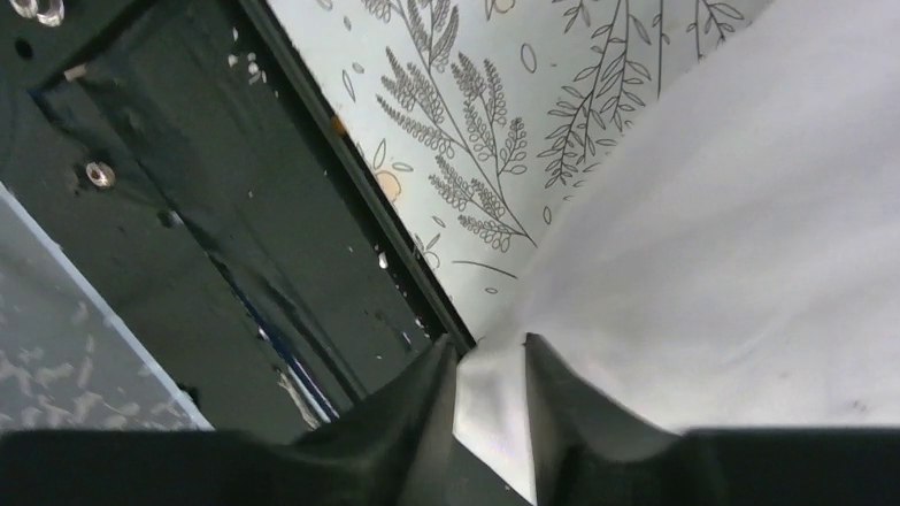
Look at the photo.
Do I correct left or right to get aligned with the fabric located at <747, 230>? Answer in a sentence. To bring the tool in line with the fabric located at <747, 230>, nudge it right.
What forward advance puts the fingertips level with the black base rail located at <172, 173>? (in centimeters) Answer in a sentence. The black base rail located at <172, 173> lies ahead of the gripper tips, along the gripper axis, by 6.0 centimeters.
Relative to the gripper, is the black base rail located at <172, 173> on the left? Yes
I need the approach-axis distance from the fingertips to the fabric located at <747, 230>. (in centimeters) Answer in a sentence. The forward offset of the fabric located at <747, 230> from the gripper's fingertips along the approach axis is 2.4 centimeters.
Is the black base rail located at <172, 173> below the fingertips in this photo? No.
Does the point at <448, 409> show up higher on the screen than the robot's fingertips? No.
